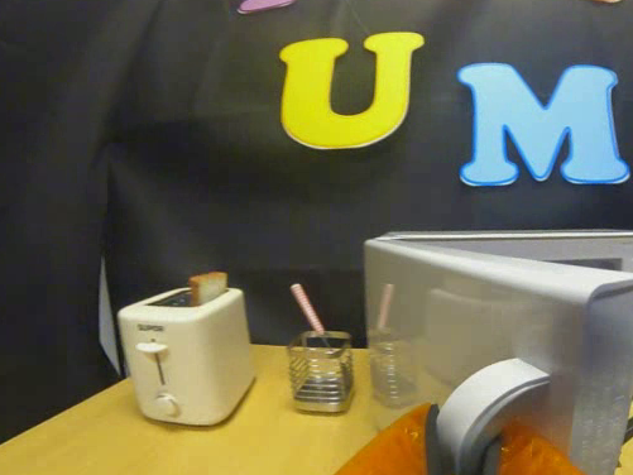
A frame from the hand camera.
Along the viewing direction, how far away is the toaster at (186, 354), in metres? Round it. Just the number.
0.43
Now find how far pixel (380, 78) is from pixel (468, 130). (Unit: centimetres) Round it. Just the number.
22
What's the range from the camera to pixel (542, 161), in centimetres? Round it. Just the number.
69
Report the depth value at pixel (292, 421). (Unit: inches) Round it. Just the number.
18
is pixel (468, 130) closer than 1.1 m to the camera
yes
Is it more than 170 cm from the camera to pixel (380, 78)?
no
